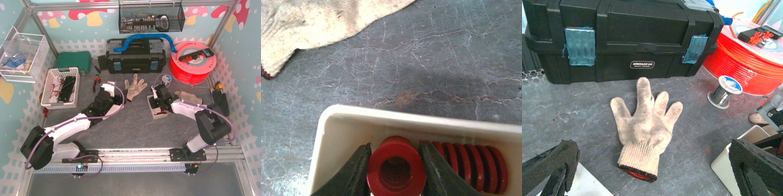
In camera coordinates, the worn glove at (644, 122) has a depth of 304 millimeters.
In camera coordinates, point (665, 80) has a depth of 456 millimeters.
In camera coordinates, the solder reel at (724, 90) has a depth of 398 millimeters.
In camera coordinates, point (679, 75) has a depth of 480 millimeters.
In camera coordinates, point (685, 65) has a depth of 448 millimeters.
